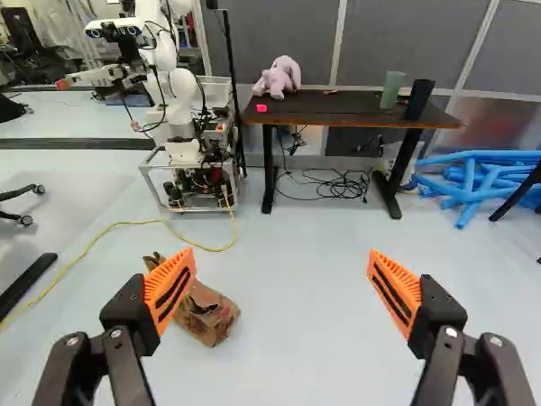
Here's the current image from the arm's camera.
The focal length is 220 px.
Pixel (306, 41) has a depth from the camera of 141 centimeters.
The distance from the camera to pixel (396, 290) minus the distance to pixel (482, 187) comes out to -130 centimeters.
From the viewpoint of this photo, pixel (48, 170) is 201 centimeters away.
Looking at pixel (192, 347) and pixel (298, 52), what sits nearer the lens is pixel (192, 347).
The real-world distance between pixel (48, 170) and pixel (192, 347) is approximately 223 centimeters.
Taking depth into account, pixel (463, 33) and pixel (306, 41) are 101 centimeters apart.
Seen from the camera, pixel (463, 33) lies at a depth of 131 centimeters.
